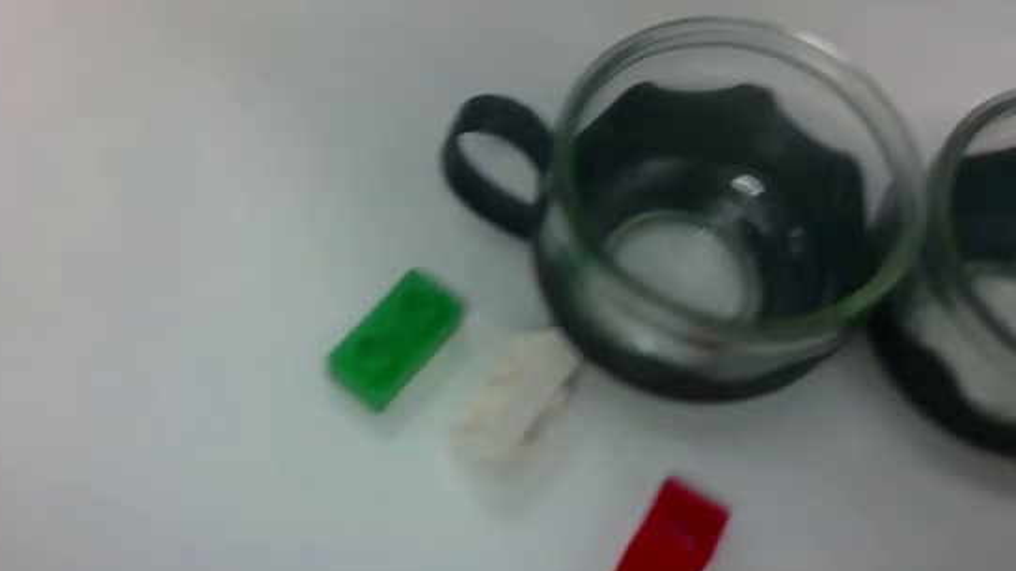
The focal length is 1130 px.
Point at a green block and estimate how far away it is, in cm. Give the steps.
Location: (412, 321)
Edges: (349, 389), (443, 288)
Span in pixels = sqrt((443 - 349)**2 + (389 - 288)**2) = 138 px
Actual span ~ 3.3 cm
Distance = focal length * actual span / span in pixels = 1130 * 3.3 / 138 = 27.0 cm
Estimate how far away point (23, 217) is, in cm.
27.4
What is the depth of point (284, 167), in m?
0.282
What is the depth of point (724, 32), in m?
0.246
